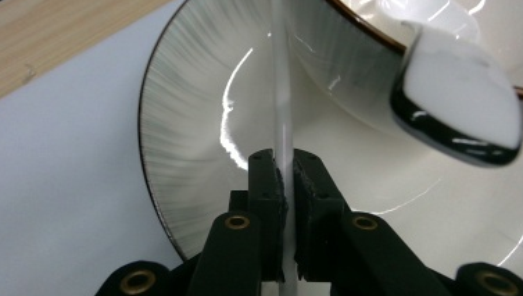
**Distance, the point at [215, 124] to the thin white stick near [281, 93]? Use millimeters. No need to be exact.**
31

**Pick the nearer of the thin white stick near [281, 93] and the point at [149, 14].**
thin white stick near [281, 93]

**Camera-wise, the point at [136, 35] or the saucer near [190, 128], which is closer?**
saucer near [190, 128]

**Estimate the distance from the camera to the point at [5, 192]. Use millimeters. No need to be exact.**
130

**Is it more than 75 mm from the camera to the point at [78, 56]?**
Yes.

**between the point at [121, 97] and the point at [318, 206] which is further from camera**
point at [121, 97]

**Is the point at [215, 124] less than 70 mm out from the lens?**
No.

